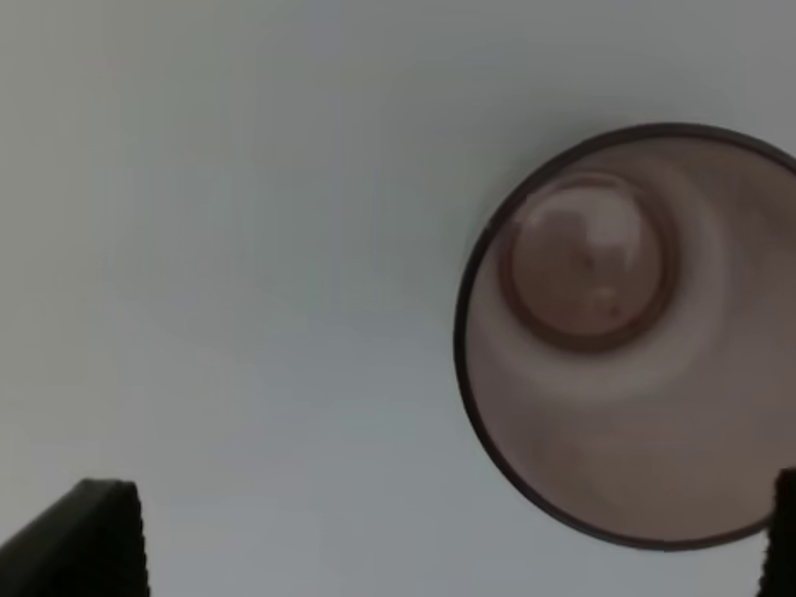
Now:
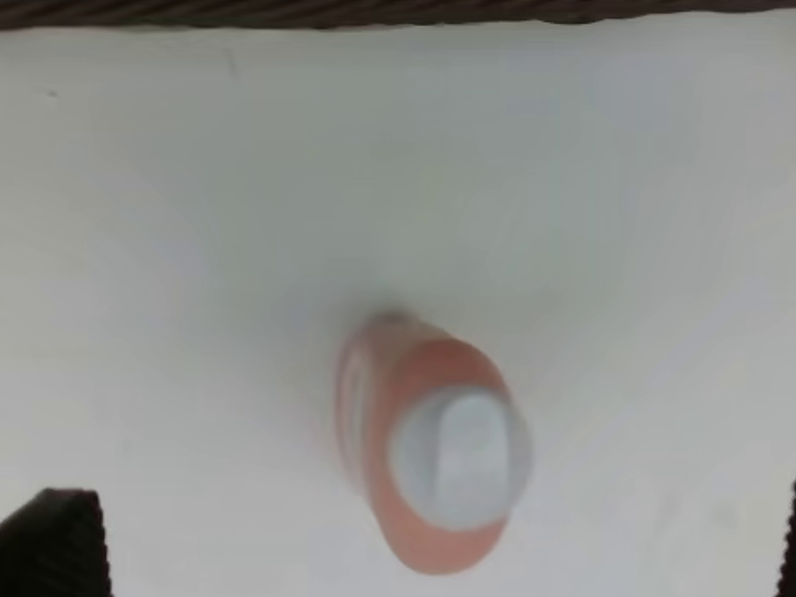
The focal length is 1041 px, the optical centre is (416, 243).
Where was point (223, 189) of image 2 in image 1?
out of view
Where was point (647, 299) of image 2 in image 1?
out of view
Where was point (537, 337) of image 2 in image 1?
out of view
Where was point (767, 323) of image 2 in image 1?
out of view
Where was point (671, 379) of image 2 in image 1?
out of view
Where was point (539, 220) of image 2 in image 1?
out of view
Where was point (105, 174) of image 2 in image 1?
out of view
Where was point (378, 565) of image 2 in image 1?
out of view
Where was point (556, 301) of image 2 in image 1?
out of view
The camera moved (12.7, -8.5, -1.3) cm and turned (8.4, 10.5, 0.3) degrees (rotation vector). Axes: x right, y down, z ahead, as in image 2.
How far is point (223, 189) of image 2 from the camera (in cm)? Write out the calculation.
In image 1: out of view, so can't triangulate
Depth ≈ 29.7 cm
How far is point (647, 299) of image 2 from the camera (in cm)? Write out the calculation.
In image 1: out of view, so can't triangulate
Depth ≈ 31.8 cm
